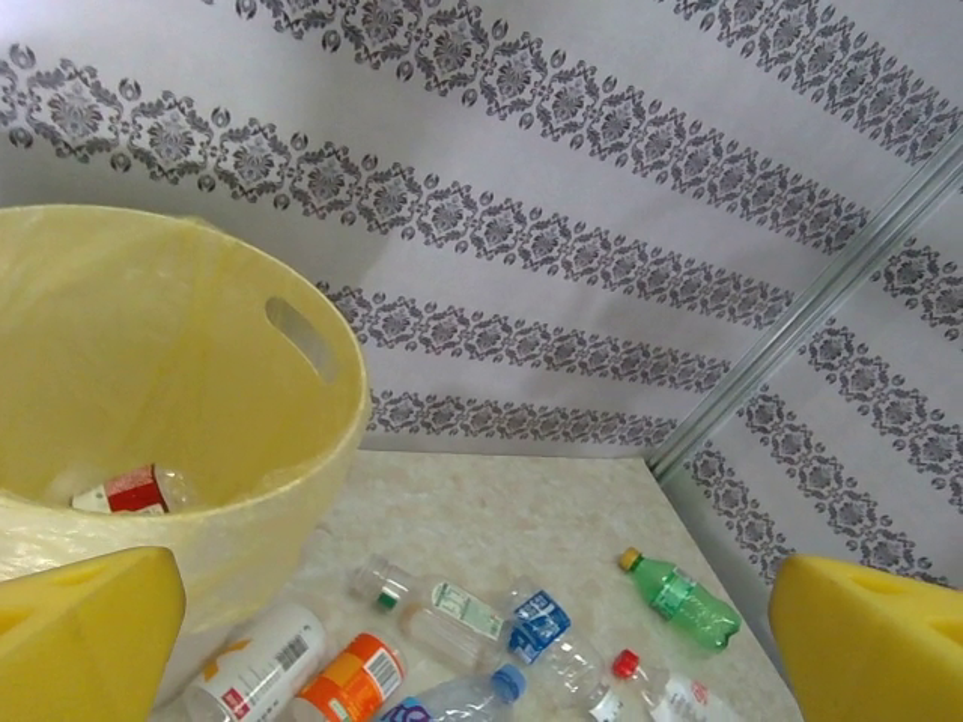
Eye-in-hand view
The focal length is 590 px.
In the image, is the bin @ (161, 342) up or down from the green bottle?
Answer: up
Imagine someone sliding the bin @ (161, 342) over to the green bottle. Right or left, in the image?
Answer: right
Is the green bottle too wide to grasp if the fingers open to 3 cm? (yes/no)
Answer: yes
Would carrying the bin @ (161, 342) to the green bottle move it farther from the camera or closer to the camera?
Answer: farther
